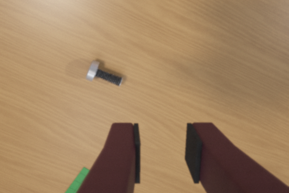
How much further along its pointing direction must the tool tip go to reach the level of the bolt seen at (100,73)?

Around 16.8 centimetres to go.

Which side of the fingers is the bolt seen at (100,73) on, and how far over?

4.1 centimetres left or so.

